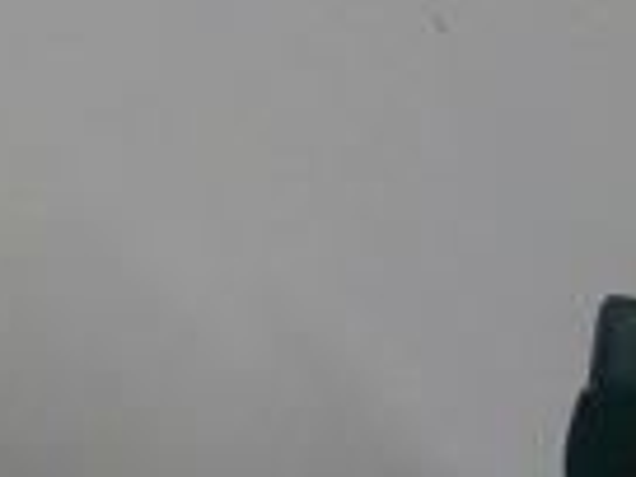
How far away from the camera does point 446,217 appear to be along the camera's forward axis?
20.3cm

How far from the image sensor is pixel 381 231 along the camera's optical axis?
19.4 cm

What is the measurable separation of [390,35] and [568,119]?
0.142ft

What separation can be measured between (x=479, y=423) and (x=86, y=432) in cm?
6.8

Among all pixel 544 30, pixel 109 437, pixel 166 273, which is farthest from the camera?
pixel 544 30

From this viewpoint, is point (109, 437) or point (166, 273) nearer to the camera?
point (109, 437)

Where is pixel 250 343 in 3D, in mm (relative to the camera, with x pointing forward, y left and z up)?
(168, 12, -17)

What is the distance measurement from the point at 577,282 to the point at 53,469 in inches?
4.39

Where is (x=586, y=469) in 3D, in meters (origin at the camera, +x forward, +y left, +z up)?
(0.099, -0.024, -0.022)

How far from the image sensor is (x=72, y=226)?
0.545 ft

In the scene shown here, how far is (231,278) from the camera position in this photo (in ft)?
0.571

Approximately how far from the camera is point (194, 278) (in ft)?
0.560

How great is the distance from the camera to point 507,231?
20.8 centimetres

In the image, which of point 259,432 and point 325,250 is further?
point 325,250

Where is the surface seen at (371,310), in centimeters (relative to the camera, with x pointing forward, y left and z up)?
(18.3, -0.9, -1.3)

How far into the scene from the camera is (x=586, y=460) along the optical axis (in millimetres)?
99

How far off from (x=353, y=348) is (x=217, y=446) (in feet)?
0.107

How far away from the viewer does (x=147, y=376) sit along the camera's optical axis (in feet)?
0.512

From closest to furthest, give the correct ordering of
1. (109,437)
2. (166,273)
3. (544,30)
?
(109,437), (166,273), (544,30)

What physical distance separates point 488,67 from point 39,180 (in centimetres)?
11.0

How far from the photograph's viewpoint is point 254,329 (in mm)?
170

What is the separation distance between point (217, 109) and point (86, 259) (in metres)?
0.046

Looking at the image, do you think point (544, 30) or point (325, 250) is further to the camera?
point (544, 30)
